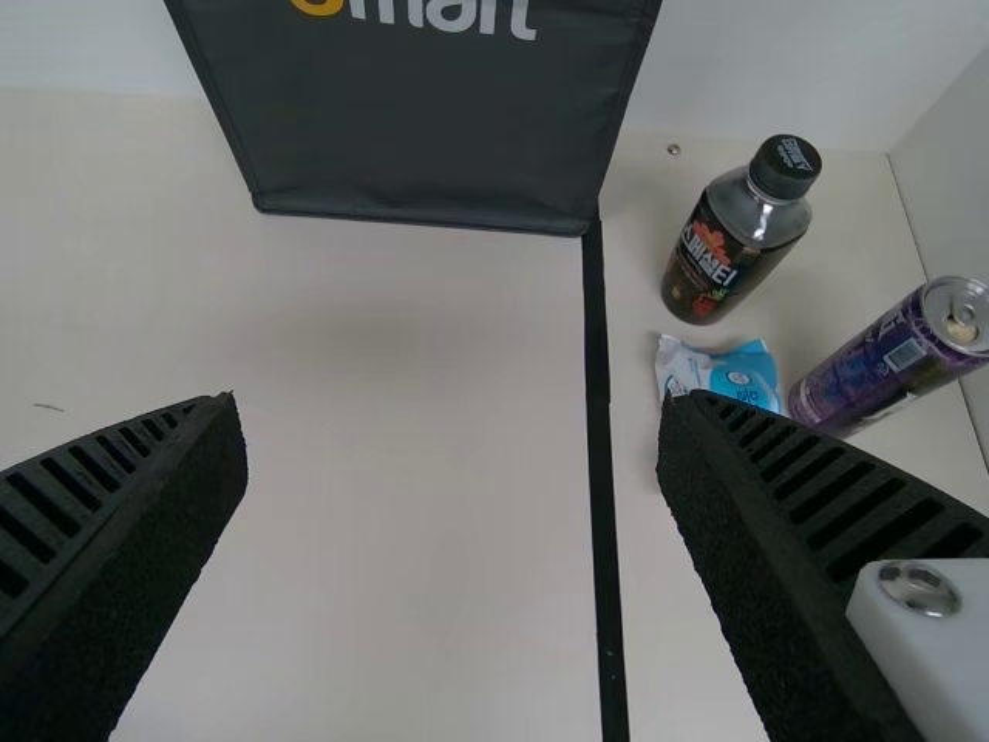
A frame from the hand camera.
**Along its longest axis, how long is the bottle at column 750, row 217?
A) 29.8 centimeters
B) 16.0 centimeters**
B) 16.0 centimeters

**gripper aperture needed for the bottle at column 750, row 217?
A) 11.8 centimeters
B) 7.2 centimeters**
B) 7.2 centimeters

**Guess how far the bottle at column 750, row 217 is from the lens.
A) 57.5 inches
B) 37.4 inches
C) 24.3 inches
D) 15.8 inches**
D) 15.8 inches

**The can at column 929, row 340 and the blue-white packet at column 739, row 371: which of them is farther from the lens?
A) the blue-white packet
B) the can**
A) the blue-white packet

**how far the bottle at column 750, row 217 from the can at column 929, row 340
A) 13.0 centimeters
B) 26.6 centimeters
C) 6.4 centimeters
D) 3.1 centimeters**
A) 13.0 centimeters

